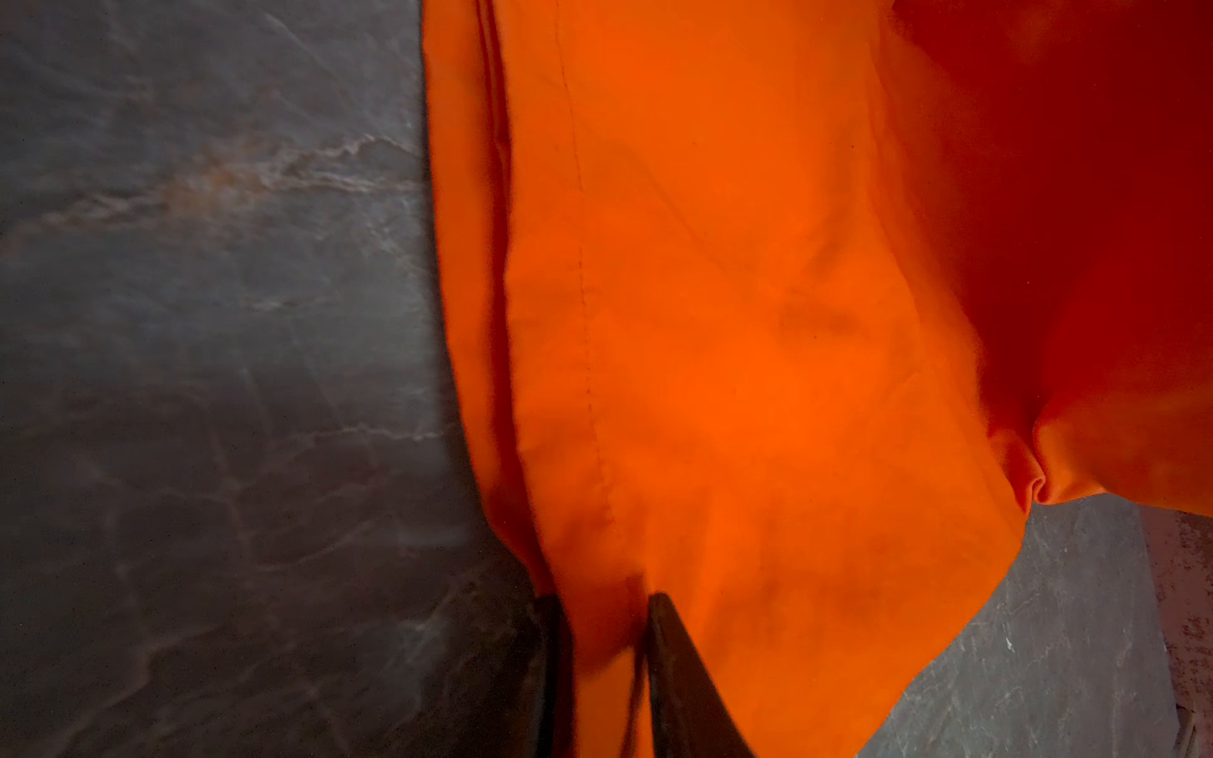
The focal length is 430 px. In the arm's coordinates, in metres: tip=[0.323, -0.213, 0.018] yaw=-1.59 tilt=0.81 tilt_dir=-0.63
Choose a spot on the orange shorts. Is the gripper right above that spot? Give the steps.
Orange shorts: pixel (722, 329)
Where the gripper would land: (598, 623)
Error right in the picture ≈ 0.037 m
Error up in the picture ≈ 0.067 m
Picture right, in the arm's axes = (cos(yaw), sin(yaw)) = (cos(-1.59), sin(-1.59)) = (-0.019, -1.000)
Picture up, in the arm's axes = (-sin(yaw), cos(yaw)) = (1.000, -0.019)
Move = error right · picture right + error up · picture up = 0.037 · (-0.019, -1.000) + 0.067 · (1.000, -0.019) = (0.066, -0.038) m
Goal = tip + move = (0.323, -0.213) + (0.066, -0.038) = (0.389, -0.251) m
Distance to move = √(0.066² + (-0.038)²) = 0.076 m
Lined up (within 0.02 m)? 0.076 ≥ 0.02, so no
